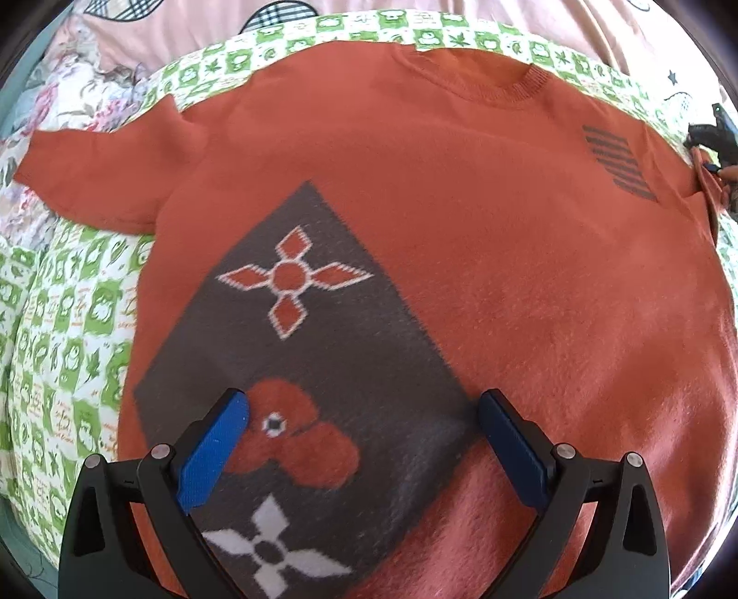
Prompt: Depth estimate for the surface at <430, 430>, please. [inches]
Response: 4.1 inches.

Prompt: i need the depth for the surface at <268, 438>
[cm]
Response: 10.6 centimetres.

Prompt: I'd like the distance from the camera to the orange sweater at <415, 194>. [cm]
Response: 14.1 centimetres.

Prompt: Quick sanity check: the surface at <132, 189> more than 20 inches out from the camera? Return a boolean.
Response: False

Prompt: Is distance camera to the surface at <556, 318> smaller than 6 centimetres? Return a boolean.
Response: False

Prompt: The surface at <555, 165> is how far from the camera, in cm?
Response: 15.1 centimetres.

